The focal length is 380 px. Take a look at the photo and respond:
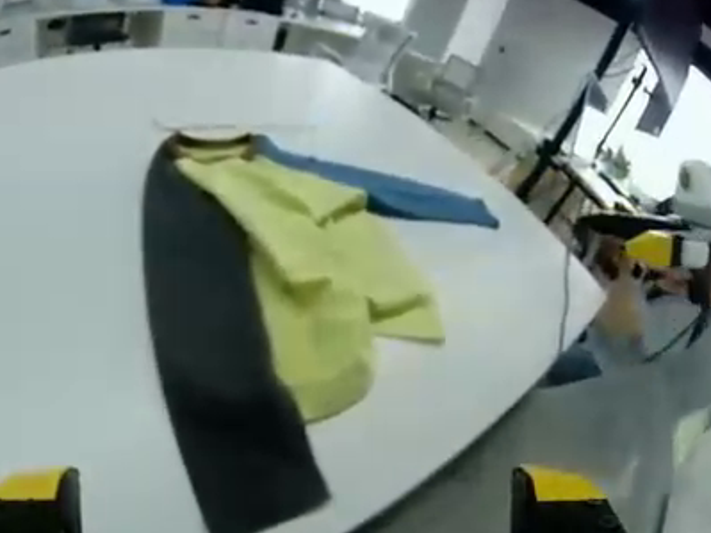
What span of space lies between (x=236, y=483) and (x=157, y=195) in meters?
0.314

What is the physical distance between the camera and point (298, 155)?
56.9cm

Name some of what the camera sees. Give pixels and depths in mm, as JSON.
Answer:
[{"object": "dark grey sleeve", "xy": [216, 360], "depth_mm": 259}, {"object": "blue sleeve", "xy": [396, 193], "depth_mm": 586}]

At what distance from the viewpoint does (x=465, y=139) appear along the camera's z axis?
14.161 feet

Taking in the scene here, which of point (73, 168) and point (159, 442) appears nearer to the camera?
point (159, 442)

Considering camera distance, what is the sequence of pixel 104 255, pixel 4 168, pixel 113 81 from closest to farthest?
pixel 104 255
pixel 4 168
pixel 113 81

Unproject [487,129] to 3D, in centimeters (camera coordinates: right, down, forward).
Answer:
(195.5, -200.2, 502.2)

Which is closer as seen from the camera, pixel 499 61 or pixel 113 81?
pixel 113 81

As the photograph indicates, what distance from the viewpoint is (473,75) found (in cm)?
358.0

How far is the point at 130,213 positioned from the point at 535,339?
0.525m

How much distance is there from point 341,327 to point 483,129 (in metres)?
5.505

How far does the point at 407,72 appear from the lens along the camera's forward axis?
3.350m

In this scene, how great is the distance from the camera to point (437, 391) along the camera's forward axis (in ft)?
1.118

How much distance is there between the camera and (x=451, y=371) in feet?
1.199

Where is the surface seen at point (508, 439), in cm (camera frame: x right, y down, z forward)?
(16.5, 17.0, 33.9)

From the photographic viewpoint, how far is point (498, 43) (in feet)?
14.510

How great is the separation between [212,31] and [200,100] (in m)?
1.902

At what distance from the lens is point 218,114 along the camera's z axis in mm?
603
